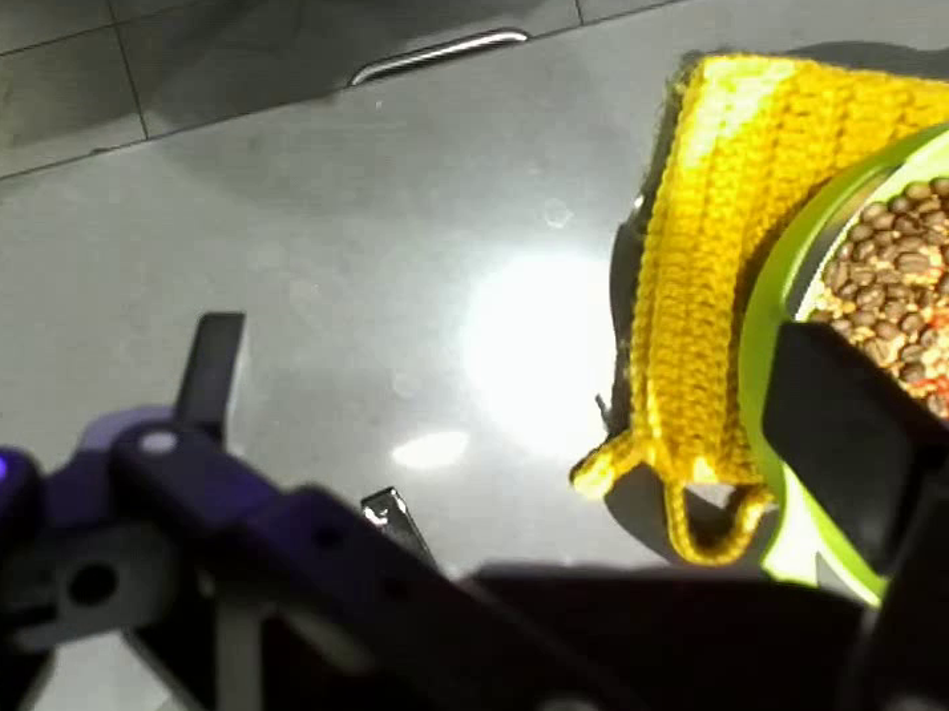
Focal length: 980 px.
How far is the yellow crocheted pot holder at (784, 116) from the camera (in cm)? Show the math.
Actual size ≈ 20.2 cm
Edges: (599, 499), (858, 71)
Apparent size = √((858 - 599)² + (499 - 71)²) = 500 px
Distance from the camera = focal length × actual size / apparent size = 980 × 20.2 / 500 = 39.6 cm
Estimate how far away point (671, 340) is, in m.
0.388
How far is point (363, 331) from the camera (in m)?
0.411
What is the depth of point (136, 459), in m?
0.111
